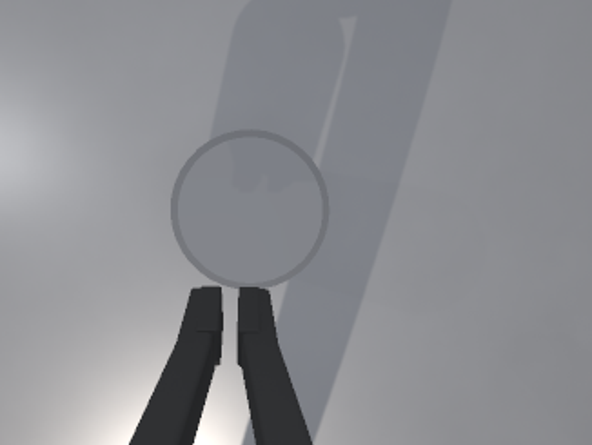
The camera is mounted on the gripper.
Distance (the can at (249, 209), point (454, 100)): 0.20 metres.
farther from camera (the can at (249, 209) vs point (162, 349)): Point (162, 349).
point (162, 349) / point (19, 380) distance: 0.11 metres.
